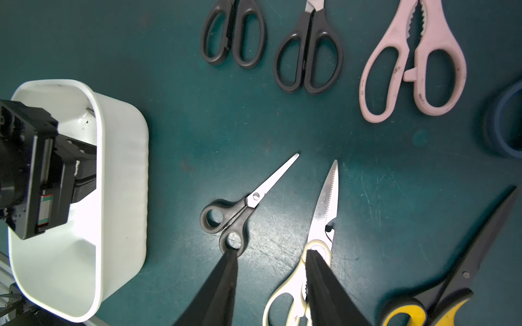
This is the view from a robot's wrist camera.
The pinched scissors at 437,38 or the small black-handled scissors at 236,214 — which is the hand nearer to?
The small black-handled scissors.
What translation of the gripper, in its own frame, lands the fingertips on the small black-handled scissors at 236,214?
Left by 34 mm, then down by 58 mm, then forward by 102 mm.
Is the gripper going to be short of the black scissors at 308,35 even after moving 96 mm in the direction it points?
Yes.
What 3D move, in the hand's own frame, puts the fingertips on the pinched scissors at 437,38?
Right by 140 mm, then up by 105 mm, then forward by 117 mm.
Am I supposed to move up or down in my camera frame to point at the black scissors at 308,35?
Up.
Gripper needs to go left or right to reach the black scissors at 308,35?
Right.
